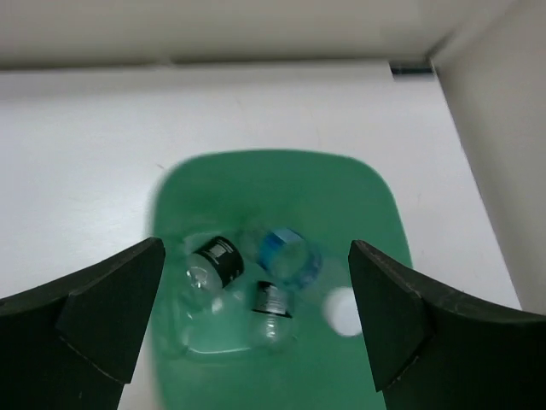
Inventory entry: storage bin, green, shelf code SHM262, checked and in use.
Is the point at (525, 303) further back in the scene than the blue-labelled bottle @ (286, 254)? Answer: yes
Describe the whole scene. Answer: A green container with rounded corners sits on a white surface, holding a few small clear items with black or blue bands and a round white object. Two dark gripper jaws reach in from the lower left and right. Pale walls are visible behind and to the right.
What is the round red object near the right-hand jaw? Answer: The round object there is white, not red.
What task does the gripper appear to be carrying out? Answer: It seems to be reaching into a container to pick up one of the small items inside.
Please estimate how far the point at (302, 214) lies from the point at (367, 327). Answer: 26.9 cm
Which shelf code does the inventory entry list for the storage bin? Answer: Shelf code SHM262
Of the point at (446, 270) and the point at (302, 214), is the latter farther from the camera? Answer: no
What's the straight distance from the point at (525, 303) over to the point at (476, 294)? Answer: 11.8 cm
